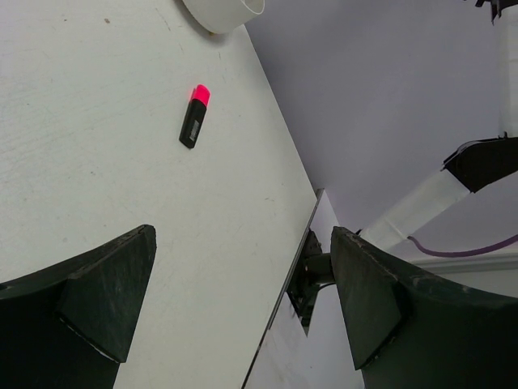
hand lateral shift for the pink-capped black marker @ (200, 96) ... 7.4 cm to the left
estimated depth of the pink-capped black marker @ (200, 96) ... 46.5 cm
